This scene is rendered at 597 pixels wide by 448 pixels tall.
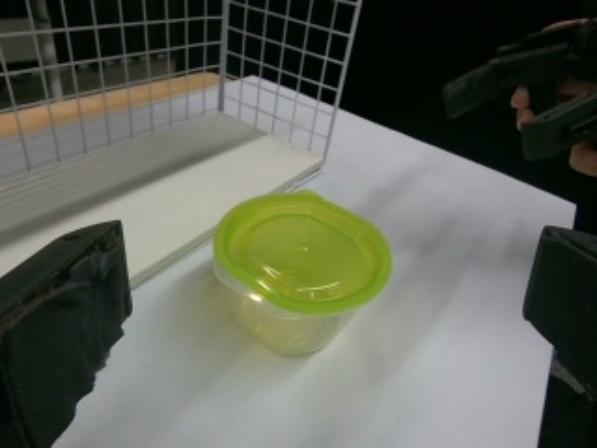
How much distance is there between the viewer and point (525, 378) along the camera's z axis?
26.8 cm

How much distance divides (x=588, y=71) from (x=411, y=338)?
0.682 ft

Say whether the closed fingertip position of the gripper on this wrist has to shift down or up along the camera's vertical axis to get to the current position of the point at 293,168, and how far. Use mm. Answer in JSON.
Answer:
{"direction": "up", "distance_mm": 63}

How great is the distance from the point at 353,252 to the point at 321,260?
0.90 inches

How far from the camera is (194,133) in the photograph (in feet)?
1.44

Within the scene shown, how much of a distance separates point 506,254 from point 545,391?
0.14 meters

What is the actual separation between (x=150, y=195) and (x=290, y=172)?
0.14 meters

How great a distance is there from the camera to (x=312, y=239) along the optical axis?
0.843 feet

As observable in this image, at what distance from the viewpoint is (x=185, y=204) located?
334 mm

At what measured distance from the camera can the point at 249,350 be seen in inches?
9.80

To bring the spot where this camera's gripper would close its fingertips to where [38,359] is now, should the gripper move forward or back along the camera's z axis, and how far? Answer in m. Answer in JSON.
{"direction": "back", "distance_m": 0.054}

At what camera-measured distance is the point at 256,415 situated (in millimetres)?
217

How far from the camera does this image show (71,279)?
68mm

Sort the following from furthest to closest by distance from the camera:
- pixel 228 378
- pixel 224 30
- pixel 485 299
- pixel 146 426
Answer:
pixel 224 30
pixel 485 299
pixel 228 378
pixel 146 426

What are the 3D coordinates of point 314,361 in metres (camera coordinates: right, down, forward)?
(0.010, 0.085, 0.251)

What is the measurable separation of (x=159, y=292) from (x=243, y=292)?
0.306 feet

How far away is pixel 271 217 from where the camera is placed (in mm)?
265

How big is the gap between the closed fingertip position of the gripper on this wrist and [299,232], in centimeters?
14.7

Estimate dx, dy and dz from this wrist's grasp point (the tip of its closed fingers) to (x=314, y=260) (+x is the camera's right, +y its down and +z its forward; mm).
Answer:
(2, 14, 127)

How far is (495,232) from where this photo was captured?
409 mm

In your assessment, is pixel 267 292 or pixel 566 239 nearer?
pixel 566 239

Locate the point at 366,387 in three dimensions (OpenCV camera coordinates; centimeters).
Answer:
(4.1, 9.8, 24.2)

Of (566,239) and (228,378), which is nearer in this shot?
(566,239)

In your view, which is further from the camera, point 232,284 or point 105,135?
point 105,135

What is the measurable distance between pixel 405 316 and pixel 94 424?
0.679ft

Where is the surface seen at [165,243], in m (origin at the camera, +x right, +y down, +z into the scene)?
(-0.097, 0.014, 0.292)

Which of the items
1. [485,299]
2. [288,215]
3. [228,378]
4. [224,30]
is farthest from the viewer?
[224,30]
